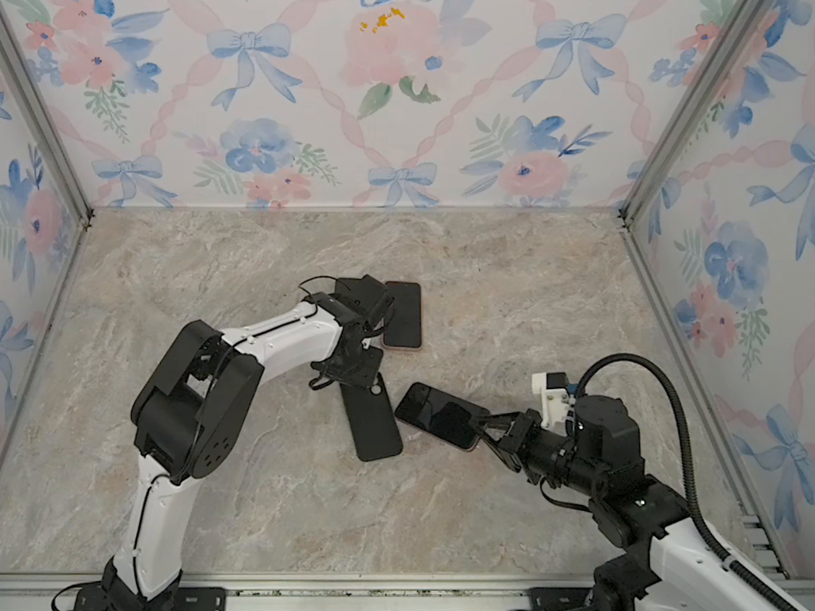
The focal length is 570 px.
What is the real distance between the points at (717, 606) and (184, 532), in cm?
52.3
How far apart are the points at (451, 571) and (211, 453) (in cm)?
47.0
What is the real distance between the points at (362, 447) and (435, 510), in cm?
13.8
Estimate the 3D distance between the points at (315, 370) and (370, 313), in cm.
19.4
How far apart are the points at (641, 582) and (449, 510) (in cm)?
26.5
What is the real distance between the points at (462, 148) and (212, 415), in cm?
81.0
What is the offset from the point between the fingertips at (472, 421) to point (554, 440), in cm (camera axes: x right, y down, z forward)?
7.9, -0.3, -10.0
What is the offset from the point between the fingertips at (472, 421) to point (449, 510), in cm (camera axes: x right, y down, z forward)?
-2.7, 13.8, 2.2
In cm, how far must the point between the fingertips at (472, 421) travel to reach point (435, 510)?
14.8
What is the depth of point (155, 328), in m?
1.05
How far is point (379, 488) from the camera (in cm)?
87.1
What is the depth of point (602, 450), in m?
0.65
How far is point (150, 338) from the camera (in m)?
1.04
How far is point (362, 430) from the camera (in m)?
0.92
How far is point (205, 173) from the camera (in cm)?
119.5
